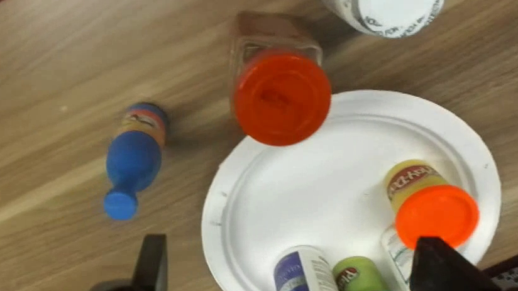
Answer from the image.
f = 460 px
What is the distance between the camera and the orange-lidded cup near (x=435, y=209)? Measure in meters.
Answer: 0.297 m
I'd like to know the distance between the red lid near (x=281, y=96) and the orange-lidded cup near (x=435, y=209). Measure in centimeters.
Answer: 15.6 cm
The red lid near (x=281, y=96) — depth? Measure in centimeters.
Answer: 20.6 cm
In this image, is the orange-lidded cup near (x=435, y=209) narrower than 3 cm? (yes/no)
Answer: no
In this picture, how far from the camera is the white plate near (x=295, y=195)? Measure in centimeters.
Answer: 35.4 cm
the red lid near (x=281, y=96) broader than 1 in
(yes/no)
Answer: yes
